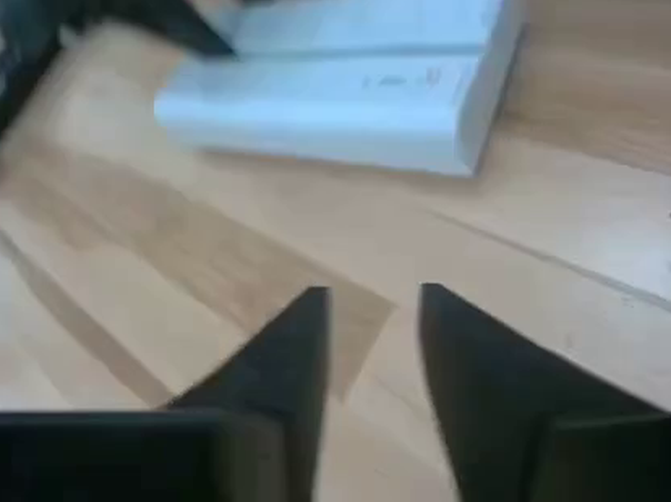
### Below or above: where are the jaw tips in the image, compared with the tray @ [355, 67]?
below

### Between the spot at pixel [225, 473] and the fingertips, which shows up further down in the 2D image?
the spot at pixel [225, 473]

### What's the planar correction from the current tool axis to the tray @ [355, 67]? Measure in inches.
right by 0.1 inches and up by 1.3 inches

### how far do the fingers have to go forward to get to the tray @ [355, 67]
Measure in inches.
about 6.1 inches

